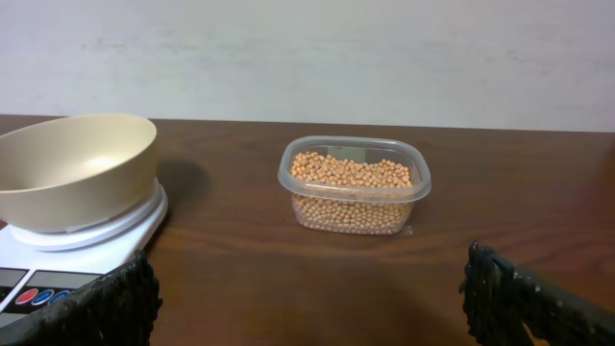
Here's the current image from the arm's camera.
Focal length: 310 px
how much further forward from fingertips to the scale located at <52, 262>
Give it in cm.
15.0 centimeters
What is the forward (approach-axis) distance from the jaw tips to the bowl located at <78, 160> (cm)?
27.2 centimeters
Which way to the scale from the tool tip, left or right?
left
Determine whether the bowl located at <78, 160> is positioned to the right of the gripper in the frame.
no
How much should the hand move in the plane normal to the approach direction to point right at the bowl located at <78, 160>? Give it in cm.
27.6 centimeters to the left, 7.1 centimeters down
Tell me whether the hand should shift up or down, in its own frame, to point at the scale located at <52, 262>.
down
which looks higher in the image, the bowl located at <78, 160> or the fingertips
the bowl located at <78, 160>
